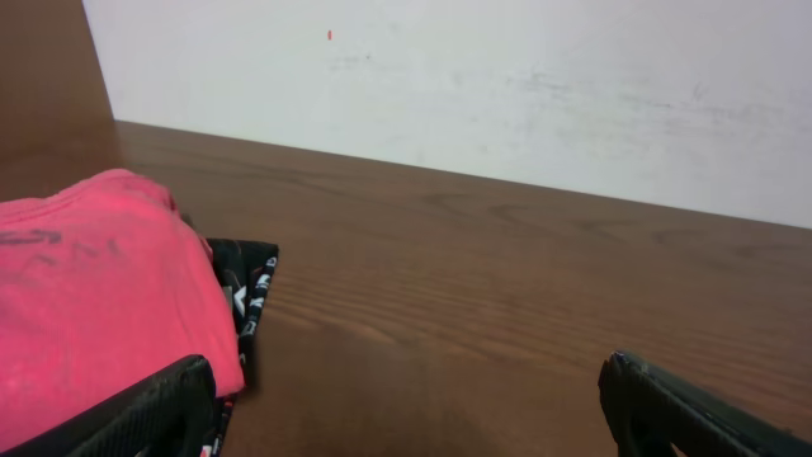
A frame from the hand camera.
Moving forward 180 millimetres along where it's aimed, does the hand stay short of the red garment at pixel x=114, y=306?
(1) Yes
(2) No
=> (2) No
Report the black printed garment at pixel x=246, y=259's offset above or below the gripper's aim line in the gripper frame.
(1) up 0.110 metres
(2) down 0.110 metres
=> (2) down 0.110 metres
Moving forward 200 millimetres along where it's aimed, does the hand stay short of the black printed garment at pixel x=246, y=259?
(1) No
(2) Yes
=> (2) Yes
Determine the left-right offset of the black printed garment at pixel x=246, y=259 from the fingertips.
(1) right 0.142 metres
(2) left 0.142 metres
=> (2) left 0.142 metres
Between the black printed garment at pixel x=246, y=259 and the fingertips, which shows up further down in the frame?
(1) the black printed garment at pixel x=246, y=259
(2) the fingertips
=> (2) the fingertips
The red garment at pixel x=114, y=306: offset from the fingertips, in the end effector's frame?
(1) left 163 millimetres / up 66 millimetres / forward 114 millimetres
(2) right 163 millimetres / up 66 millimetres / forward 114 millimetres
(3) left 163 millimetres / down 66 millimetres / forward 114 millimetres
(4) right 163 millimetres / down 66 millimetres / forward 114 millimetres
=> (3) left 163 millimetres / down 66 millimetres / forward 114 millimetres
